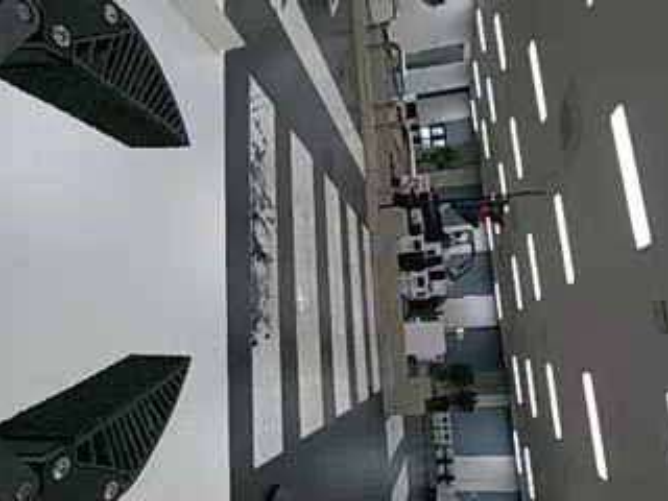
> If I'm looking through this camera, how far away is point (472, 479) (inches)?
552.5 inches
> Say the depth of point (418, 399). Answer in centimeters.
651.9 centimeters
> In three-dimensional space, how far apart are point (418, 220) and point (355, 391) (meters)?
5.314 meters
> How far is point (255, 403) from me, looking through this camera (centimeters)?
242.3 centimeters
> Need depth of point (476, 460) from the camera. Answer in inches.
554.9 inches
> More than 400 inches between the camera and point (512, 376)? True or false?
true
